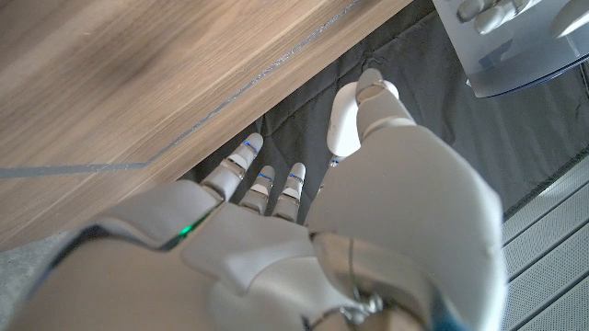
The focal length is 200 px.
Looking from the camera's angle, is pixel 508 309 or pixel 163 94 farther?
pixel 508 309

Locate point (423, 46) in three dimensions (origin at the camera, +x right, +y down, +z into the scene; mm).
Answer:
(426, -397, 695)

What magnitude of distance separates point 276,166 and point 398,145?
24.23 inches

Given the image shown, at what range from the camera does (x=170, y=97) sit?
0.887ft

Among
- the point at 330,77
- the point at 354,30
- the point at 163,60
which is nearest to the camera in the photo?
the point at 163,60

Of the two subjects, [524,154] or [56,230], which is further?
[524,154]

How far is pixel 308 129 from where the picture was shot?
2.193ft

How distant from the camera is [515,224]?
4.691ft

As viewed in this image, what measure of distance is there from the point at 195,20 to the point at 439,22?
0.834 m

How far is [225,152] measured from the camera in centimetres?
66.7

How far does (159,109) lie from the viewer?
27.9cm

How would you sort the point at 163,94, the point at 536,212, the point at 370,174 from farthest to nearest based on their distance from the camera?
the point at 536,212, the point at 163,94, the point at 370,174

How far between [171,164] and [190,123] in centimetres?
17.5

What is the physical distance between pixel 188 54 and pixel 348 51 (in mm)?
574

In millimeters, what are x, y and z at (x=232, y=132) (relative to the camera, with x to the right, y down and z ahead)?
(-192, -106, 593)

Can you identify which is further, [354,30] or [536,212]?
[536,212]

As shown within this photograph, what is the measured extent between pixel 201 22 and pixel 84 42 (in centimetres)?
9.4

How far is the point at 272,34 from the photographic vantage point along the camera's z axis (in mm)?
301

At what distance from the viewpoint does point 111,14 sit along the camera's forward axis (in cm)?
14.6

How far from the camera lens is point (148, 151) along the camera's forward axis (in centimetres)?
35.9

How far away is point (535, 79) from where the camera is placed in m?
0.280

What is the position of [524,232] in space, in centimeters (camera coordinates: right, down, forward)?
(158.5, 38.8, 143.4)

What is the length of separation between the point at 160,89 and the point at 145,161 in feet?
0.665
